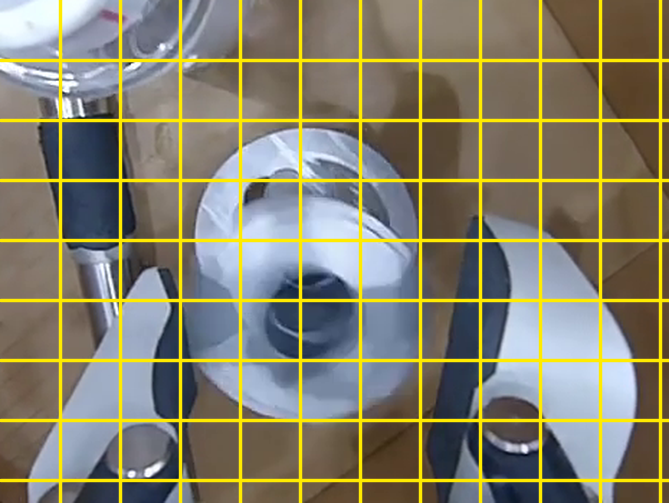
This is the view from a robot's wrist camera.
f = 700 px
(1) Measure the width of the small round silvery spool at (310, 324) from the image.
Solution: 45 mm
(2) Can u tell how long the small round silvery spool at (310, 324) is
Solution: I'd put the small round silvery spool at (310, 324) at 65 mm.
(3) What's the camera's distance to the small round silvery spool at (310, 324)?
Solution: Roughly 144 mm.
